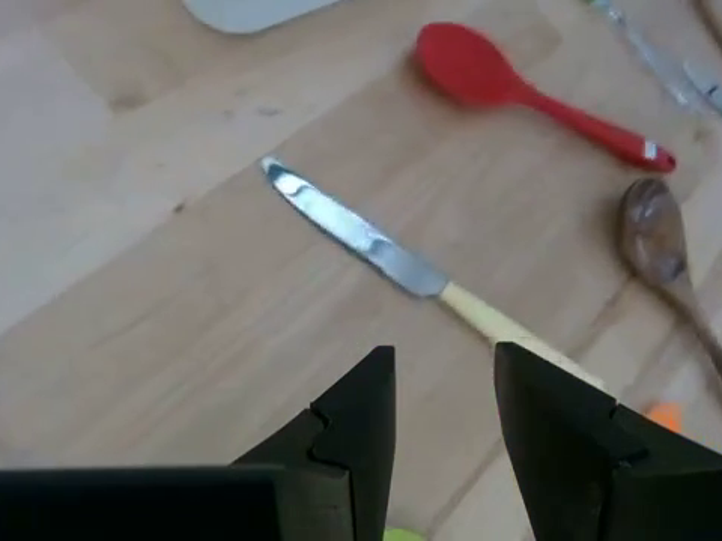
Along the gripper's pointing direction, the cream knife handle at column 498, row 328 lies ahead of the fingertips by 0.142m.
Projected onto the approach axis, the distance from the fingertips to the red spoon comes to 0.192m.
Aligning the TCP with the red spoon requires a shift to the right.
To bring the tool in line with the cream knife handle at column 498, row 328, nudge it right.
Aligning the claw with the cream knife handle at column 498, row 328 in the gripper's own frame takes 0.045m to the right and 0.062m down.
